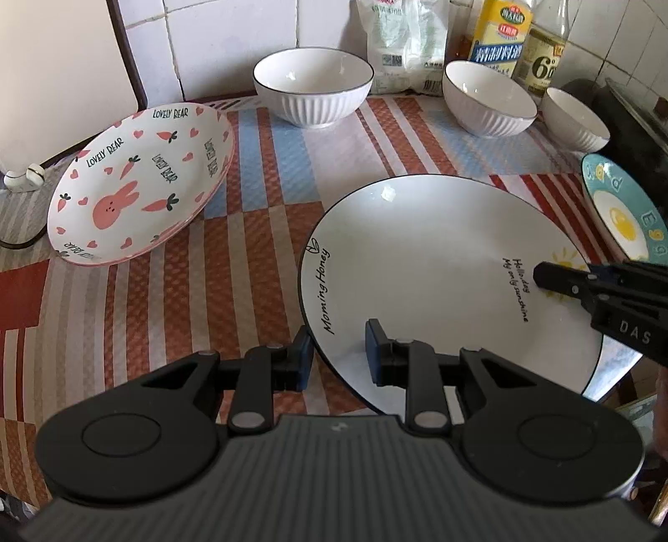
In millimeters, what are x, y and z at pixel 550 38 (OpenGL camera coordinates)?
(291, 302, -266)

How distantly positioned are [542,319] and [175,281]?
261 mm

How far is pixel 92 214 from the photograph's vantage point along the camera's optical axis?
0.744ft

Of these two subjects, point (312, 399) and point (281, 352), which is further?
point (312, 399)

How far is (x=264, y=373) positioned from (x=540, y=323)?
184 mm

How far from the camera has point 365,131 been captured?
0.303m

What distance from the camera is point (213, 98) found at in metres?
0.332

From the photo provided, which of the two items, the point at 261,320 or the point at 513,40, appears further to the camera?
the point at 513,40

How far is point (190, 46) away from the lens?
27.0cm

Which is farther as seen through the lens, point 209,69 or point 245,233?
point 209,69

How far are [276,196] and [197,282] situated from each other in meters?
0.095

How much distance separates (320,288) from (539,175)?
0.973ft

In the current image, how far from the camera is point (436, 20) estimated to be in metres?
0.290

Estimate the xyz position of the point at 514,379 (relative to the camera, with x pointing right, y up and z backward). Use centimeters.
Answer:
(5.2, -3.5, -7.6)

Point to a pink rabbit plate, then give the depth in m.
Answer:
[142,184], 0.246 m

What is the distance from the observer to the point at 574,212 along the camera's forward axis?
0.901ft

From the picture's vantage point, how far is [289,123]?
11.94 inches

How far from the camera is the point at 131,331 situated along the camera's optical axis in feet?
0.605

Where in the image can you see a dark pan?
(626,117)
